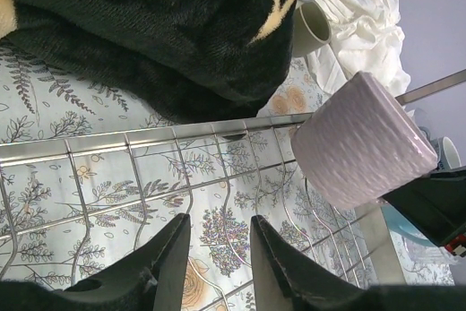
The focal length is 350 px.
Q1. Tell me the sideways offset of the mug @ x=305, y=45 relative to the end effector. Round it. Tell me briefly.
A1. 11 cm right or so.

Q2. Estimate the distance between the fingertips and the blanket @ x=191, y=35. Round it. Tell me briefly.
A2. 13 cm in a straight line.

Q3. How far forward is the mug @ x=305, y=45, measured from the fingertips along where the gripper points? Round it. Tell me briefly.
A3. 33 cm forward.

